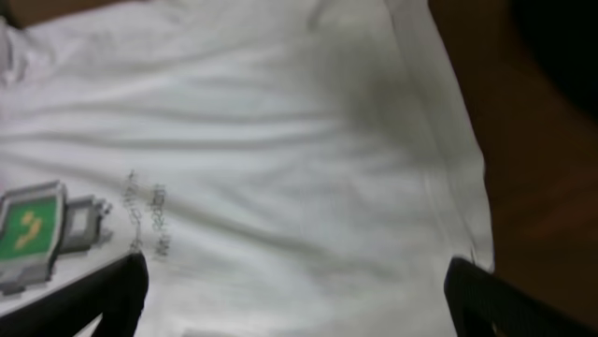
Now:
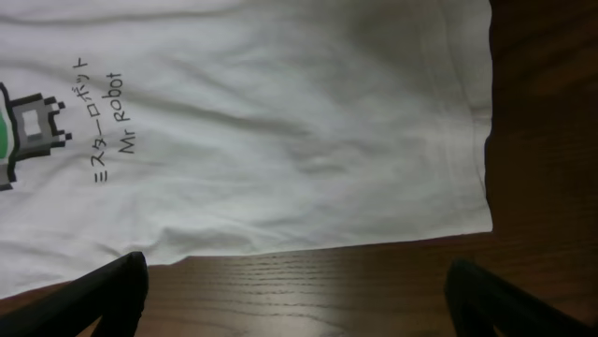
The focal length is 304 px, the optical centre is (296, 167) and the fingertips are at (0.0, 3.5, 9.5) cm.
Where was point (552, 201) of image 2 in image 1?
out of view
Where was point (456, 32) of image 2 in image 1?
[456, 178]
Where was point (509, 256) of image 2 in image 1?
out of view
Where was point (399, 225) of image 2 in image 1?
out of view
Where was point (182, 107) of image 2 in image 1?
[216, 218]
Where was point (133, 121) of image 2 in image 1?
[170, 227]
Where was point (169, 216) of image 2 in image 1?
[191, 320]
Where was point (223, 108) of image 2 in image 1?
[252, 223]
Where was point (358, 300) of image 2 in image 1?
out of view
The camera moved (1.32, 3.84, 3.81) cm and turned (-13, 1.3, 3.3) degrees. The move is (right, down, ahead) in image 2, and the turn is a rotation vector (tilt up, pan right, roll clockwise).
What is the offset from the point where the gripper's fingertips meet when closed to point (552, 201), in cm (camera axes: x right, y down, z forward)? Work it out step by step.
Match in image 1: out of view, so can't triangulate
Depth by eye ~ 22.5 cm
Right of the camera ~ 19.2 cm
Down from the camera ~ 2.6 cm
From the fingertips = (right, down, depth) - fingertips = (19.2, 2.6, 22.5) - (0.0, 3.5, 9.5) = (19.2, -0.9, 13.0) cm
Between the fingers? no
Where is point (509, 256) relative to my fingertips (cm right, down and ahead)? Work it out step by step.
Match in image 1: out of view, so can't triangulate
Depth by eye ~ 23.2 cm
Right of the camera ~ 16.5 cm
Down from the camera ~ 6.9 cm
From the fingertips = (right, down, depth) - fingertips = (16.5, 6.9, 23.2) - (0.0, 3.5, 9.5) = (16.5, 3.4, 13.7) cm
Between the fingers? no
